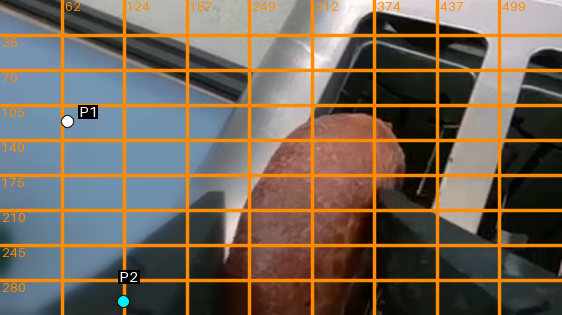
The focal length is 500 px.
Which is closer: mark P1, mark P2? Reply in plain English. Mark P2 sits closer.
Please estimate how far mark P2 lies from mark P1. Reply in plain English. I get 32.5 cm.
